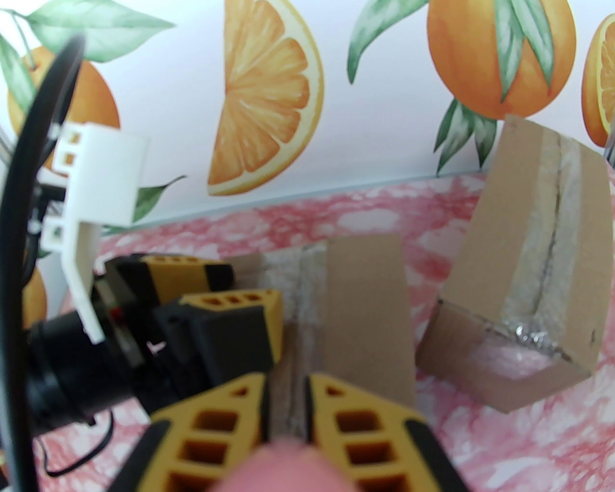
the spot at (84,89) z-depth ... 346 millimetres
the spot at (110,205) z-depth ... 109 millimetres
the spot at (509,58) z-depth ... 306 millimetres
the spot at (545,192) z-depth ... 197 millimetres
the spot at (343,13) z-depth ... 294 millimetres
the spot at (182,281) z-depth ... 192 millimetres
